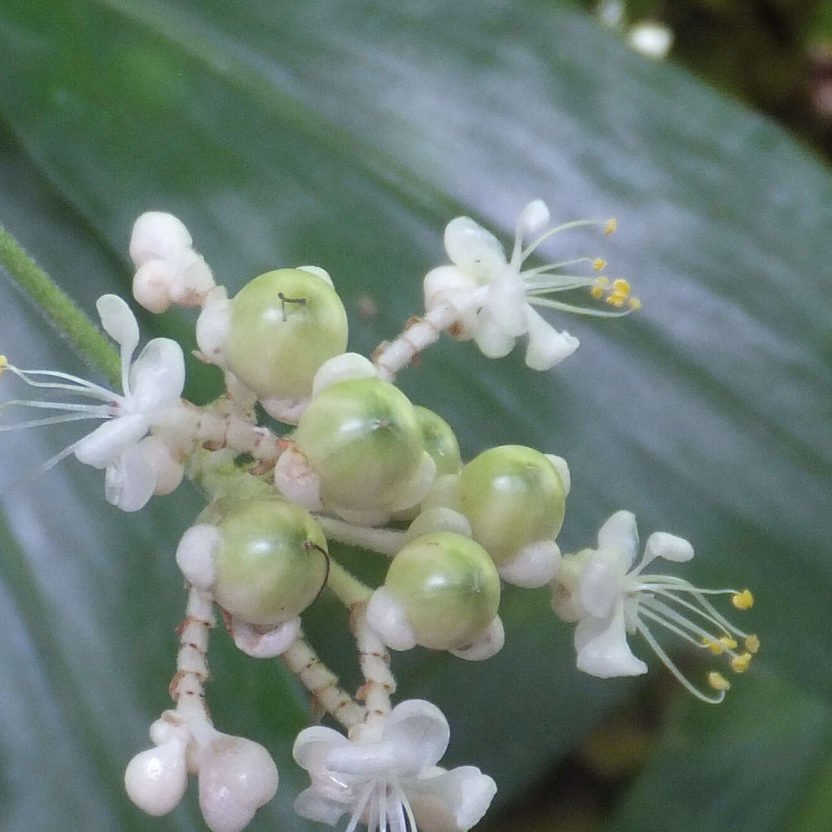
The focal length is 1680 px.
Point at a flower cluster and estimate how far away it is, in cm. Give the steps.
Pixel: (362, 511)
Edge pixels: (172, 216), (488, 800)
Size in pixels = sqrt((488 - 172)**2 + (800 - 216)**2) = 664 px
Physical size ~ 2.8 cm
Distance = focal length * physical size / size in pixels = 1680 * 2.8 / 664 = 7.1 cm
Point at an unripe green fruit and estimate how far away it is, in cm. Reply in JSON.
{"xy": [364, 445], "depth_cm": 6.6}
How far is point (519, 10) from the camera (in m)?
0.10
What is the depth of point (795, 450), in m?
0.10
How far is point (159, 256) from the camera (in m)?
0.07
